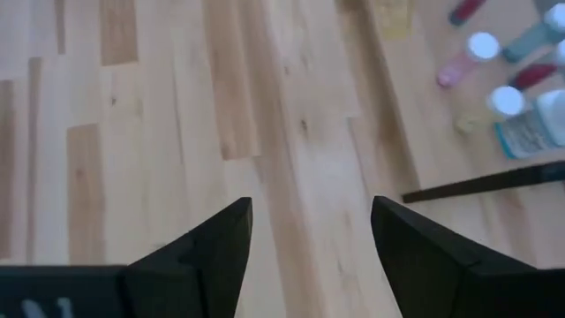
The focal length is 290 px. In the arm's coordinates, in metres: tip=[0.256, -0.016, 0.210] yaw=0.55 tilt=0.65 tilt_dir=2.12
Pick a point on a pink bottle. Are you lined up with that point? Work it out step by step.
Pink bottle: pixel (481, 51)
Going straight down, the gripper lands at: (295, 233)
Error right in the picture ≈ 0.164 m
Error up in the picture ≈ 0.153 m
Picture right, in the arm's axes = (cos(yaw), sin(yaw)) = (cos(0.55), sin(0.55)) = (0.853, 0.523)
Picture up, in the arm's axes = (-sin(yaw), cos(yaw)) = (-0.523, 0.853)
Move = error right × picture right + error up × picture up = 0.164 × (0.853, 0.523) + 0.153 × (-0.523, 0.853) = (0.060, 0.216) m
Goal = tip + move = (0.256, -0.016) + (0.060, 0.216) = (0.316, 0.200) m
Length of the move = √(0.060² + 0.216²) = 0.224 m
Lined up (within 0.02 m)? 0.224 ≥ 0.02, so no
